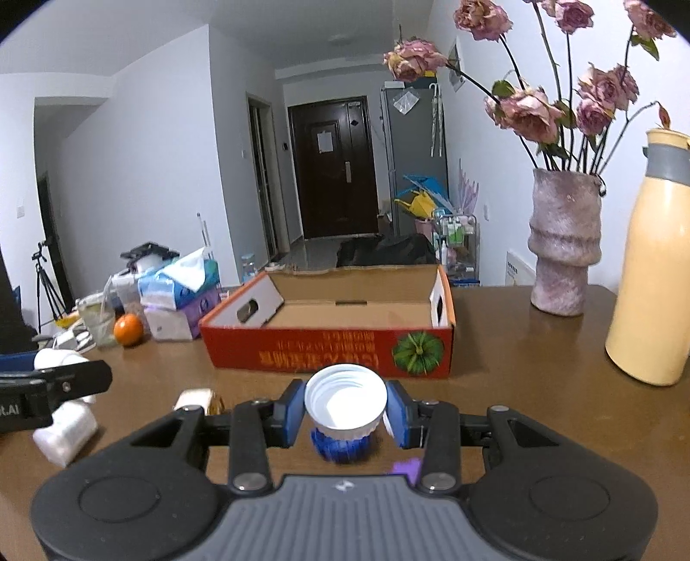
**The open red cardboard box seen at column 328, row 350 is how far from the camera?
1: 1112 millimetres
2: 645 millimetres
3: 1918 millimetres
4: 374 millimetres**
4

**The white ribbed cap seen at column 345, row 399 is how far from the camera?
1: 135 millimetres
2: 49 millimetres
3: 29 millimetres
4: 81 millimetres**
1

**Point column 323, row 120 is how far from the camera?
1: 24441 millimetres
2: 7384 millimetres
3: 4059 millimetres
4: 13434 millimetres**
3

**Point column 316, row 273 is how far from the camera?
1: 352 millimetres
2: 213 millimetres
3: 961 millimetres
4: 582 millimetres**
4

**Point column 447, row 272 is how far from the camera?
1: 586 millimetres
2: 315 millimetres
3: 1088 millimetres
4: 2022 millimetres**
4

